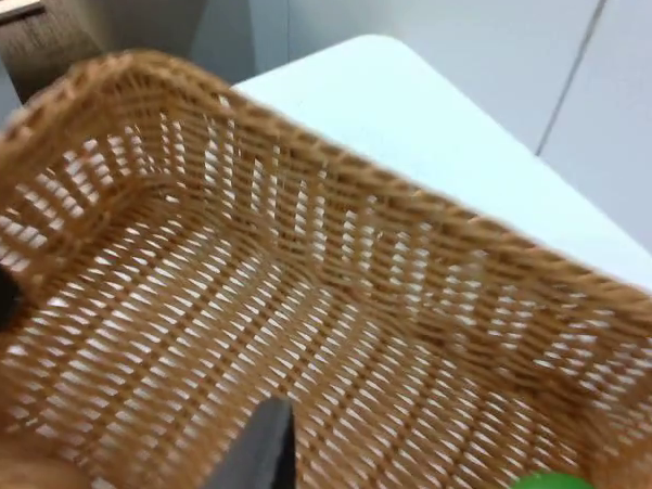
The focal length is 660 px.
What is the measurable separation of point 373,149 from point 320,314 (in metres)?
0.197

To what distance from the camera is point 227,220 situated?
1.491ft

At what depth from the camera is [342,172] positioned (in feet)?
1.175

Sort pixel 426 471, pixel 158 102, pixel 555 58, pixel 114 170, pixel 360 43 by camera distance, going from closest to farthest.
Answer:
pixel 426 471
pixel 158 102
pixel 114 170
pixel 555 58
pixel 360 43

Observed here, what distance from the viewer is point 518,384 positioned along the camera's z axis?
390mm

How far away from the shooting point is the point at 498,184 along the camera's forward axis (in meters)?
0.551

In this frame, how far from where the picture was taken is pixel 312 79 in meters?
0.619

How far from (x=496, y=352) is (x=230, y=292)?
172 mm

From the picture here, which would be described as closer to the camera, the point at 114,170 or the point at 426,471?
the point at 426,471

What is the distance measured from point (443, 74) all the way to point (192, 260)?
328mm

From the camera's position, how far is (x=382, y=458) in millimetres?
368

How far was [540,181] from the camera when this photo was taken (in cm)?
55.6

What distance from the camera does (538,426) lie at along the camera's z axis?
0.385 m

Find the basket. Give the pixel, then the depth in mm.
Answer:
[304,314], 425 mm

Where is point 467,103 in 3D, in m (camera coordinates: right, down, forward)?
(0.128, -0.128, 0.610)

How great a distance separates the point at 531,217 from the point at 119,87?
324 mm

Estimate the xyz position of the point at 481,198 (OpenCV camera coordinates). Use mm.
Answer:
(126, -37, 541)

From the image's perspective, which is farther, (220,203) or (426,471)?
(220,203)
